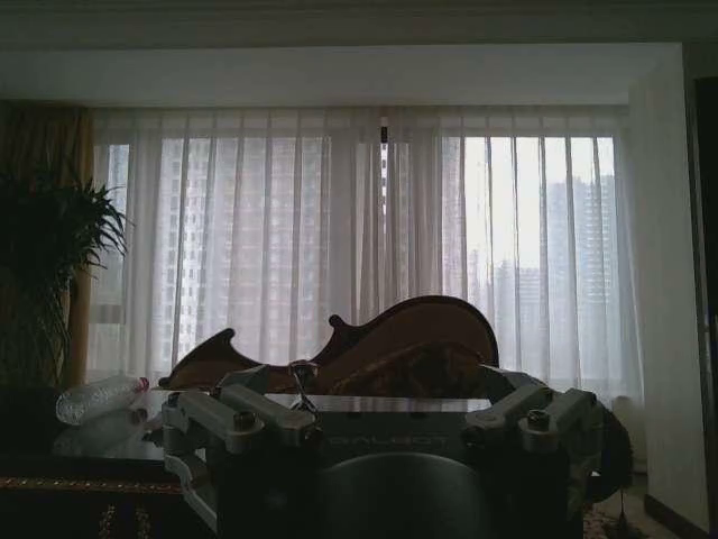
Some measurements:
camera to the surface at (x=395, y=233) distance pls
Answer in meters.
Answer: 2.87 metres
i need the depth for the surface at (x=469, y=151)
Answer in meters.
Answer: 2.91 metres
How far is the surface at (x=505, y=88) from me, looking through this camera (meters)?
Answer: 2.49 metres
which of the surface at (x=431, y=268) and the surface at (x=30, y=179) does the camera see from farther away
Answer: the surface at (x=431, y=268)
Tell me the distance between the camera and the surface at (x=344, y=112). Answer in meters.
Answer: 2.95 metres
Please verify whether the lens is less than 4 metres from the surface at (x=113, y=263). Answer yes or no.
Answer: yes
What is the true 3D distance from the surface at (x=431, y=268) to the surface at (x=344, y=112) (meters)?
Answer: 1.19 metres
